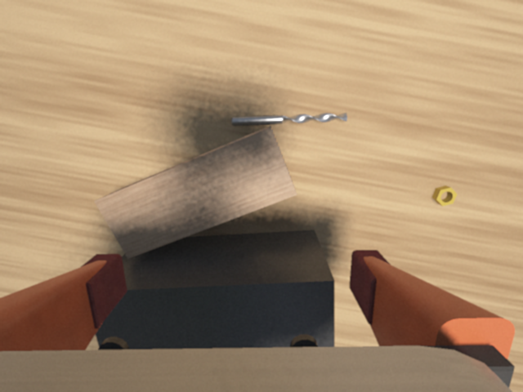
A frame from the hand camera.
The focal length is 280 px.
camera-nearest of the block at pixel <198, 194> and the nut at pixel <449, 196> - The block.
distant one of pixel <71, 251>, pixel <417, 4> - Pixel <71, 251>.
depth of pixel <361, 320> - 18 cm.
direct distance the nut at pixel <449, 196>–the block at pixel <198, 194> - 14 cm.
pixel <71, 251> / pixel <290, 54> distance - 17 cm.
depth gap pixel <510, 207> vs pixel <329, 286> - 4 cm.
camera range to pixel <290, 54> - 14 cm.
